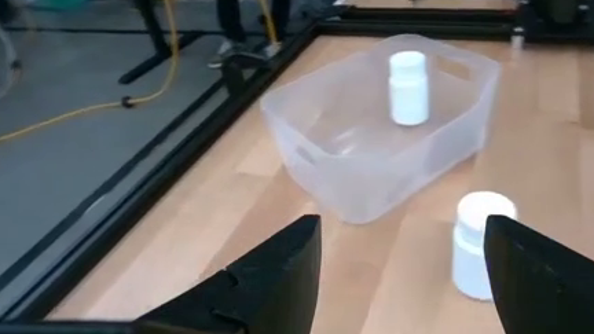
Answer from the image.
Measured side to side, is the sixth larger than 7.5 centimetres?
no
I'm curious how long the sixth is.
Roughly 7.9 centimetres at its longest.
